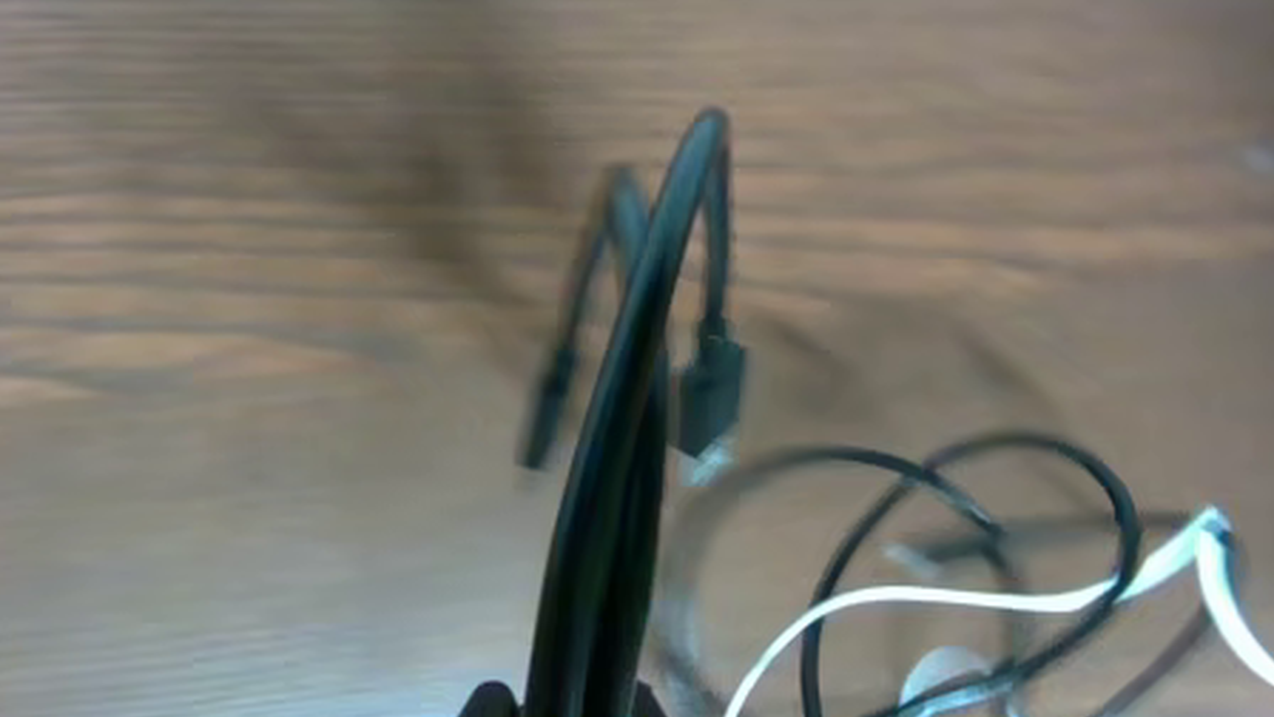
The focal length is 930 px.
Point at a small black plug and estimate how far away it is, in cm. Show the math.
Position in the image: (712, 379)
Edges: (701, 457), (718, 336)
Apparent span = sqrt((718 - 701)**2 + (457 - 336)**2) = 122 px
Actual span ~ 4.6 cm
Distance = focal length * actual span / apparent span = 930 * 4.6 / 122 = 35.1 cm
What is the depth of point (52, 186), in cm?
31.0
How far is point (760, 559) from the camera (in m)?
0.34
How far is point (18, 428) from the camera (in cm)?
29.8
